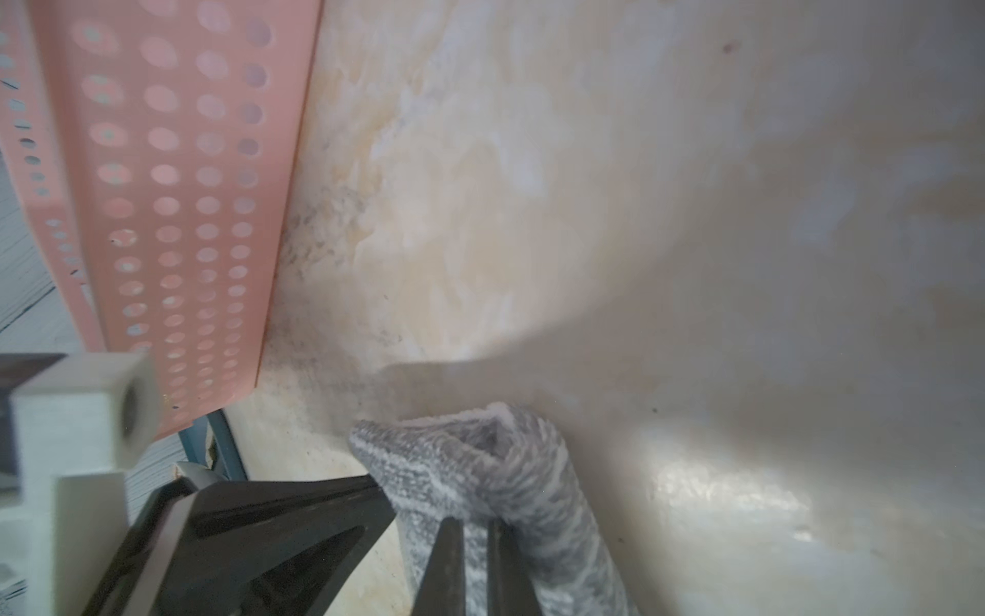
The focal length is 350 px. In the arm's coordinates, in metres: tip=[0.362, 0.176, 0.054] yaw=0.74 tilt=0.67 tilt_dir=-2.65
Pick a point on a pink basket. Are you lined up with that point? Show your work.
Pink basket: pixel (155, 93)
Going straight down, the gripper lands at: (490, 517)
Gap right in the image ≈ -0.126 m
Gap up in the image ≈ 0.110 m
Image right, in the arm's axes = (cos(yaw), sin(yaw)) = (cos(0.74), sin(0.74)) = (0.738, 0.674)
Image up, in the arm's axes = (-sin(yaw), cos(yaw)) = (-0.674, 0.738)
Move = gap right * image right + gap up * image up = -0.126 * (0.738, 0.674) + 0.110 * (-0.674, 0.738) = (-0.167, -0.004) m
Target = tip + move = (0.362, 0.176) + (-0.167, -0.004) = (0.195, 0.172) m
Length of the move = sqrt((-0.167)^2 + (-0.004)^2) = 0.167 m
Lined up (within 0.02 m)? 0.167 >= 0.02, so no
